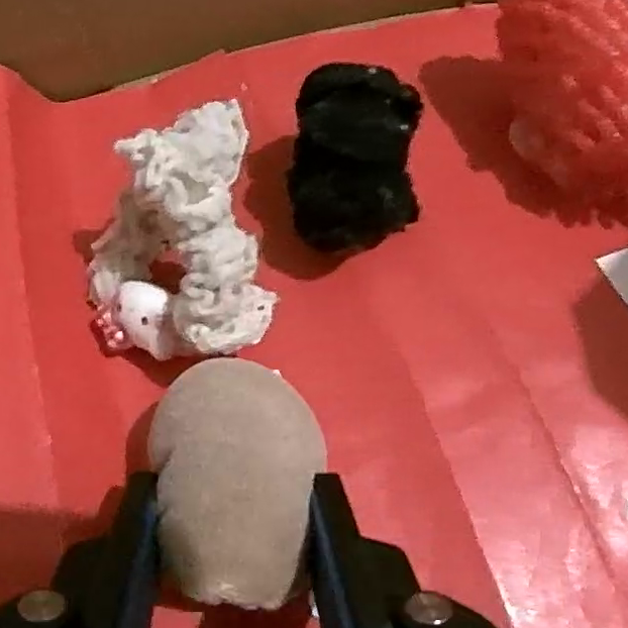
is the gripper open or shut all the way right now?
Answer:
it's partly open, with its fingers apart on either side of a tan object.
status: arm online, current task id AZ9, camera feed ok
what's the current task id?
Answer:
the current task id is AZ9.
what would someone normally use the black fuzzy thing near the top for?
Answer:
it looks like a scrunchie, which is used for tying back hair.
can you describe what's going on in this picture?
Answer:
a few soft items are spread out on a shiny red surface, including a cream ruffled one with a little white character charm, a black fuzzy one and part of a red textured one. a smooth tan piece sits between two dark gripper fingers at the bottom. there's a brown edge along the top and a bit of something white at the right.
Planning a pinch grasp: is the black scrunchie at pixel (353, 161) narrower than the 1 cm finger gap? Reply YES or NO.
Answer:
NO
